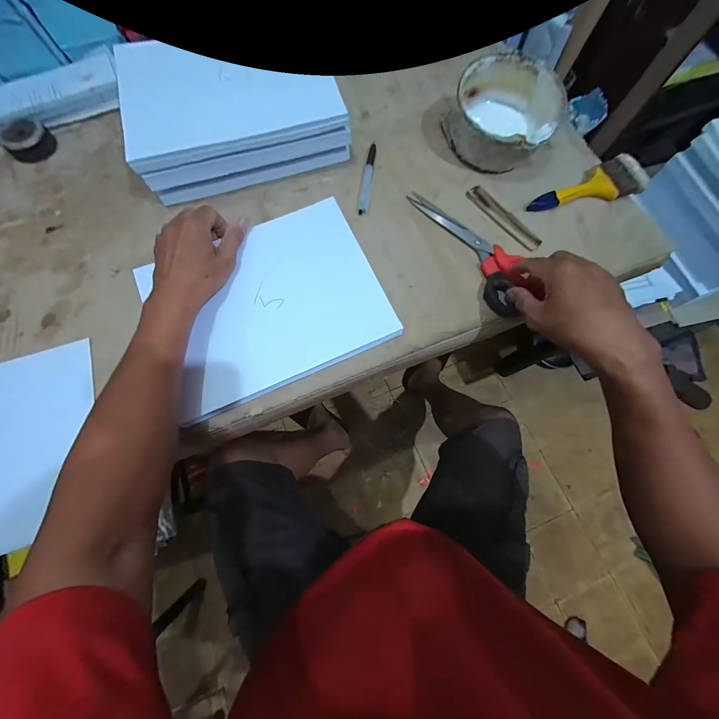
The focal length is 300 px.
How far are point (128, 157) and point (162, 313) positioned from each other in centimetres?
21.6

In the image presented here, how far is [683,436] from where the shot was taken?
0.263 m

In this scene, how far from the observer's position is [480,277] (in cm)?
40.1

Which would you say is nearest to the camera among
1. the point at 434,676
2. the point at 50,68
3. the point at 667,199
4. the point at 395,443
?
the point at 434,676

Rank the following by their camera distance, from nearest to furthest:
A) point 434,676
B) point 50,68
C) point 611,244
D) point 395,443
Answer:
point 434,676 → point 611,244 → point 50,68 → point 395,443

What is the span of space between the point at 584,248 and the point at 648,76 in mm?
551

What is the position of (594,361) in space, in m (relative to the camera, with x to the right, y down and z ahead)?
(0.221, 0.002, 0.286)

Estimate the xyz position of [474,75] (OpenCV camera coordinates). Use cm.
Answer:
(16.0, -39.5, 42.3)

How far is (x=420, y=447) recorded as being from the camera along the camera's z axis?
1.016 m

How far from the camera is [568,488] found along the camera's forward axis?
38.32 inches

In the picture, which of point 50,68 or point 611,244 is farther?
point 50,68

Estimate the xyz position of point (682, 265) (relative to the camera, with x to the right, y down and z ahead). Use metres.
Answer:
(0.690, -0.201, 0.647)

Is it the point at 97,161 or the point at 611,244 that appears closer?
the point at 611,244

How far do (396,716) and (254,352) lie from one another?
0.360m

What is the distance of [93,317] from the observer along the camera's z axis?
15.17 inches

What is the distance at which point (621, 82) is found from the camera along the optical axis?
64.7cm

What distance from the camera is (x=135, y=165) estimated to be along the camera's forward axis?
37.0 cm

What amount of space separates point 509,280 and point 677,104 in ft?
2.673

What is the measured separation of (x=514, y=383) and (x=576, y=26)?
86.4 cm

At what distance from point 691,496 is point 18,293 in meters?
0.758

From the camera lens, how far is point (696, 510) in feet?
0.870

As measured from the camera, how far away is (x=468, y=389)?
1.073 metres

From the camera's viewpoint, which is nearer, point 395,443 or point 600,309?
point 600,309
